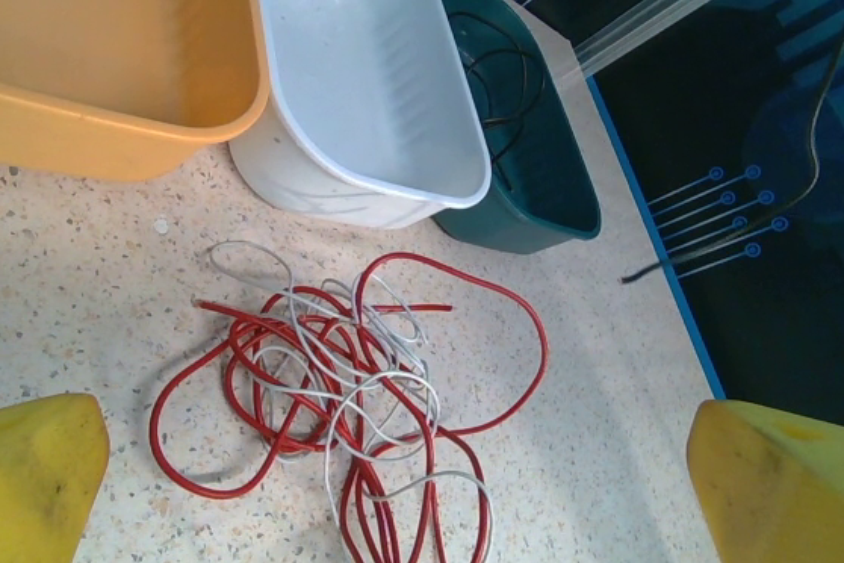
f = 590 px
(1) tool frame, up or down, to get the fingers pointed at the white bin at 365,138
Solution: down
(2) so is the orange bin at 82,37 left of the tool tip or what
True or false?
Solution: true
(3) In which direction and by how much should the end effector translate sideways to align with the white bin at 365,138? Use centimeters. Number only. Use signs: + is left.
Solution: 2.2
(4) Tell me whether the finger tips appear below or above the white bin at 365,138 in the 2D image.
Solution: below
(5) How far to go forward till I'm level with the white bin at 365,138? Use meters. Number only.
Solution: 0.318
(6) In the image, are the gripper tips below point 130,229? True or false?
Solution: true
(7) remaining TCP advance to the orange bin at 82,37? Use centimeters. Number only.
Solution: 22.2
